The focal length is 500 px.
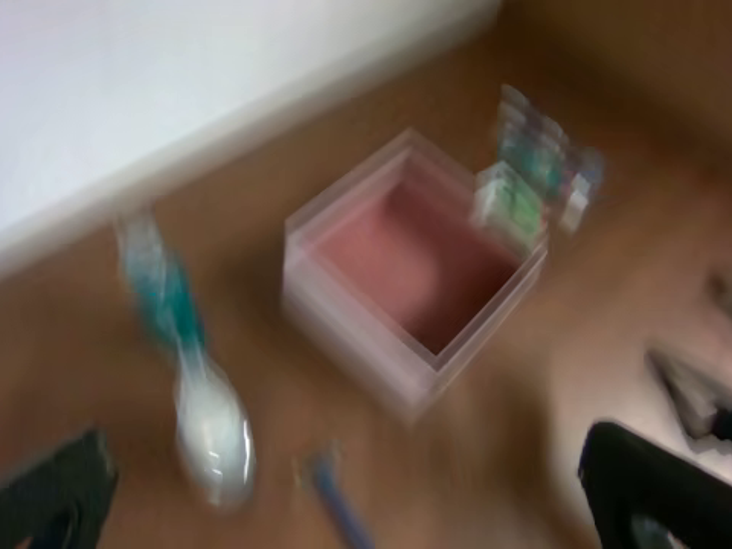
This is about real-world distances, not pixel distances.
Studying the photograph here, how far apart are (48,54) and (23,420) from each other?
1.091 ft

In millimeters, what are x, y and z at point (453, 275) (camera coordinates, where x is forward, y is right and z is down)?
(611, 107, 1)

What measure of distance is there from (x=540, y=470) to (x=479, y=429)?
71 mm

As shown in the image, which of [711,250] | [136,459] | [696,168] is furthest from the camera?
[696,168]

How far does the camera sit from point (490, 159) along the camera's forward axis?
0.73 m

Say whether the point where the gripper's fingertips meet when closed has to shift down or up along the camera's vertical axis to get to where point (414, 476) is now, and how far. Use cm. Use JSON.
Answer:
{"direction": "down", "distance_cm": 16.1}

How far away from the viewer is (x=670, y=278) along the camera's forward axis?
66.0cm

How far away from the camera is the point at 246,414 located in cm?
48.7

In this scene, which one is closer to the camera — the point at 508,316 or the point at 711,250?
the point at 508,316

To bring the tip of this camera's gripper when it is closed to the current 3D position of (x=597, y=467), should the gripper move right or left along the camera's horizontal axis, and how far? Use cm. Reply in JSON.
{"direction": "right", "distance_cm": 4.6}

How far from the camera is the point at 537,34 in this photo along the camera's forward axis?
93.4cm

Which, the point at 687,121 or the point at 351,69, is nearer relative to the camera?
the point at 351,69

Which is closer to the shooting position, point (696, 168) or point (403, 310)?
point (403, 310)

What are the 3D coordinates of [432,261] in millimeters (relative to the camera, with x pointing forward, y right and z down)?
(619, 82, -16)

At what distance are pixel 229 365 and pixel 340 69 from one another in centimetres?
45.3

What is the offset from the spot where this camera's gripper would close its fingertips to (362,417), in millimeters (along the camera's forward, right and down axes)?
(408, -1, 111)

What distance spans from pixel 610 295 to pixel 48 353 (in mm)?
649

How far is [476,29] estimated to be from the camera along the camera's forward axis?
35.93 inches

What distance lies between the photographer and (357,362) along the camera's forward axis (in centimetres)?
51.1

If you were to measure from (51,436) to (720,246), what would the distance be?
0.85 m

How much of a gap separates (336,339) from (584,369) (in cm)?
28.8

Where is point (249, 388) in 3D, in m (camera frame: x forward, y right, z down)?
(0.502, -0.119, 0.116)

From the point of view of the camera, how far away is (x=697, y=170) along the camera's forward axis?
0.79m

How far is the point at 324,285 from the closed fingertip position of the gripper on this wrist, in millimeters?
375

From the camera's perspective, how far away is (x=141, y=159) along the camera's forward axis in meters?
0.56

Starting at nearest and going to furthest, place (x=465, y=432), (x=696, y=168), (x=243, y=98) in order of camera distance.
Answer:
1. (x=465, y=432)
2. (x=243, y=98)
3. (x=696, y=168)

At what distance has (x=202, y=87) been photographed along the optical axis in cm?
55.8
